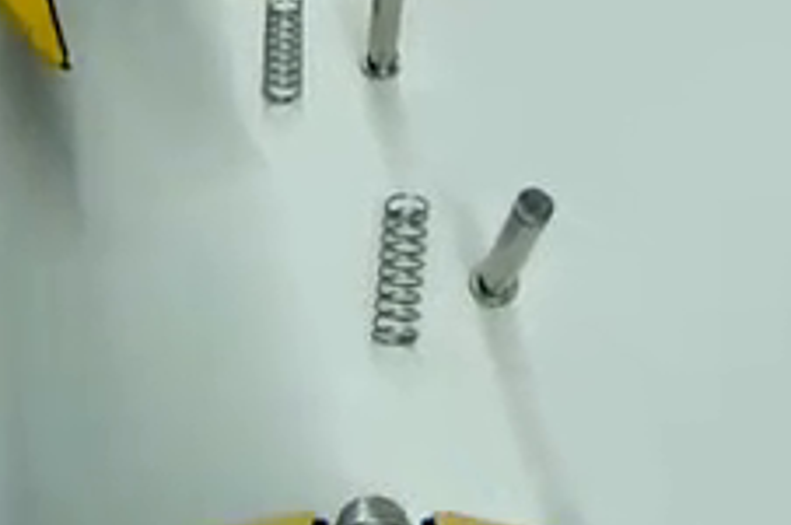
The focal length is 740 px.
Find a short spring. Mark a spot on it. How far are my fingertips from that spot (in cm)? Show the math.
Where the fingertips would meet: pixel (398, 512), depth ≈ 12.5 cm
Short spring: pixel (400, 295), depth ≈ 24.6 cm
Forward = object depth - fingertip depth = 24.6 - 12.5 = 12.1 cm
Right of the fingertips ≈ 0.4 cm
Down from the fingertips ≈ -2.1 cm
Straight-line distance = √(forward² + right² + down²) = √(12.1² + 0.4² + (-2.1)²) = 12.3 cm
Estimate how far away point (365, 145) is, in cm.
28.0
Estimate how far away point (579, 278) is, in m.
0.255
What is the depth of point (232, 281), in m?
0.247
